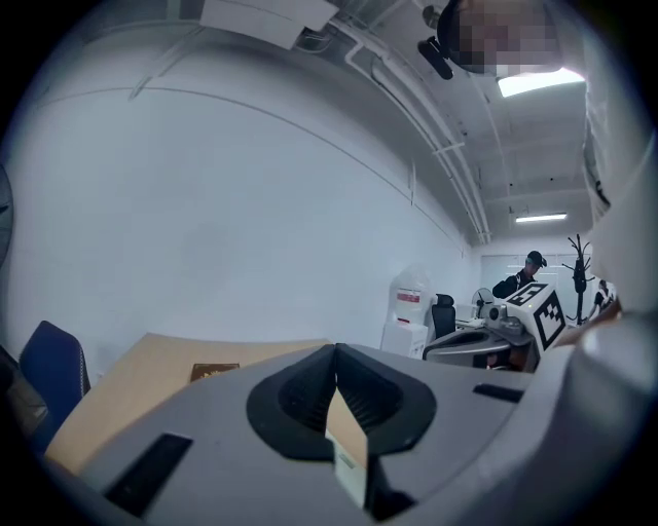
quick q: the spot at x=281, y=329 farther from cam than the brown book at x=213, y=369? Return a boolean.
true
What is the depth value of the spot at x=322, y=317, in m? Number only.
0.947
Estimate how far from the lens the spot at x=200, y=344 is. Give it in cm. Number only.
53.4
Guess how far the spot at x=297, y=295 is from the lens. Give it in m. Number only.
0.862
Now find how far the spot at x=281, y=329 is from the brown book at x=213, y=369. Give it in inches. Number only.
17.8
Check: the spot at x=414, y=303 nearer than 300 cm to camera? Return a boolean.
true
